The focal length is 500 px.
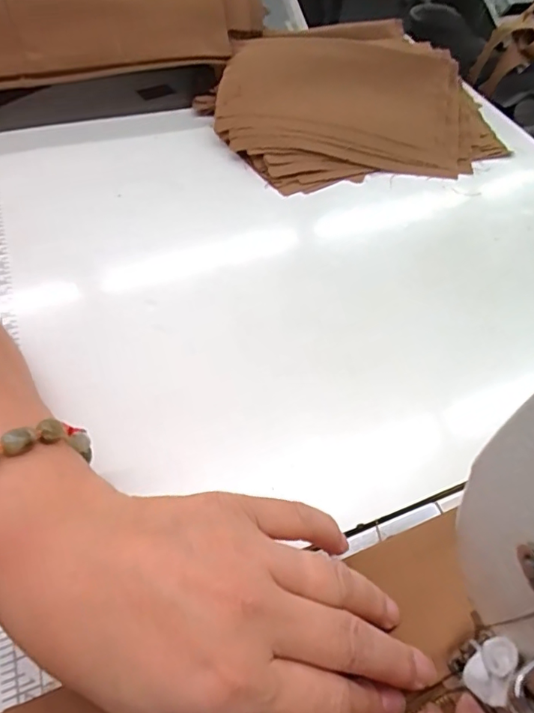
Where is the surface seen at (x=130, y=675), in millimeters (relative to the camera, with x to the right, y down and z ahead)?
(-45, 105, 166)

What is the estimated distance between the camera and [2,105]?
41.5cm

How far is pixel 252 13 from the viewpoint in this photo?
0.469 metres

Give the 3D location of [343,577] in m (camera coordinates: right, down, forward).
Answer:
(0.030, 0.087, 0.199)

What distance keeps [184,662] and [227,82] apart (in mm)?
444

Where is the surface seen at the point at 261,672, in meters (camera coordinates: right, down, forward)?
(-0.002, 0.106, 0.169)

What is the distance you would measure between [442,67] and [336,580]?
1.489ft

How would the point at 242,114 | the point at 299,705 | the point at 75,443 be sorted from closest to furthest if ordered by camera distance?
1. the point at 299,705
2. the point at 75,443
3. the point at 242,114

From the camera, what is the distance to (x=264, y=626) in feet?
0.574

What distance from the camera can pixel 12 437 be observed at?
201 mm

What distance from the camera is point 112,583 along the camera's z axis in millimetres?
178

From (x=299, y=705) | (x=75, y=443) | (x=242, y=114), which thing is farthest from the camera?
(x=242, y=114)

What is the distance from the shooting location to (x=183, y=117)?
471mm

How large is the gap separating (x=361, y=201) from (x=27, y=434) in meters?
0.338

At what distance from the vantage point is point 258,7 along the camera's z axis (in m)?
0.469

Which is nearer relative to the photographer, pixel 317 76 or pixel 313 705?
pixel 313 705

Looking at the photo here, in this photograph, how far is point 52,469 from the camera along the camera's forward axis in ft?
0.672

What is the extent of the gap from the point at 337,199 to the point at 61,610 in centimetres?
36.5

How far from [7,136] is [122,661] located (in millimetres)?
434

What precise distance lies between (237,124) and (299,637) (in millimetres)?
396

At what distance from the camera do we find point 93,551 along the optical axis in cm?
18.4

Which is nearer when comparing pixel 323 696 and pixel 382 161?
pixel 323 696

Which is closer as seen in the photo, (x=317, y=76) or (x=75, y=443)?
(x=75, y=443)
